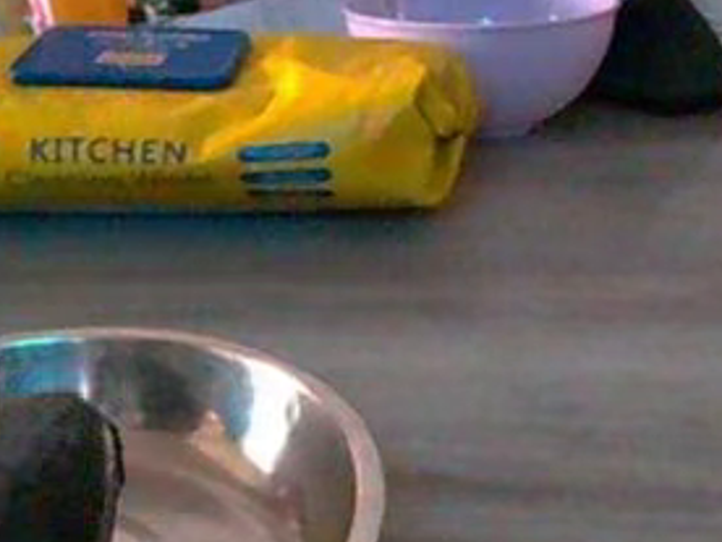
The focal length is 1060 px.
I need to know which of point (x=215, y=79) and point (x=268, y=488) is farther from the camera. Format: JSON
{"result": "point (x=215, y=79)"}
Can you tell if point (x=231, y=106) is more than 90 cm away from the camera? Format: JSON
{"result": false}
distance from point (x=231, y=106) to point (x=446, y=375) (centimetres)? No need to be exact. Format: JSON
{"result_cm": 15}
